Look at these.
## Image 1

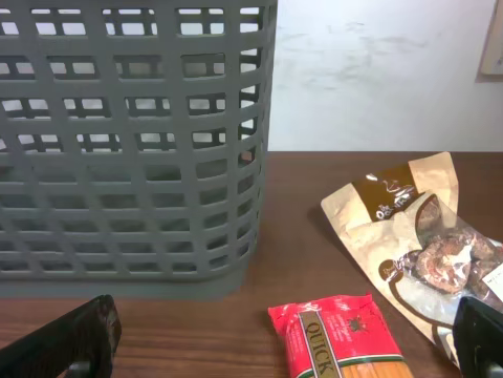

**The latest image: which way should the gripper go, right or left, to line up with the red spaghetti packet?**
Right.

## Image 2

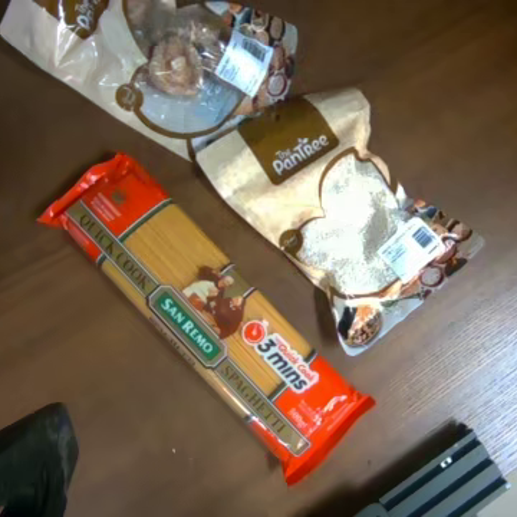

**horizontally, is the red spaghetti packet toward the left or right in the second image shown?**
Left.

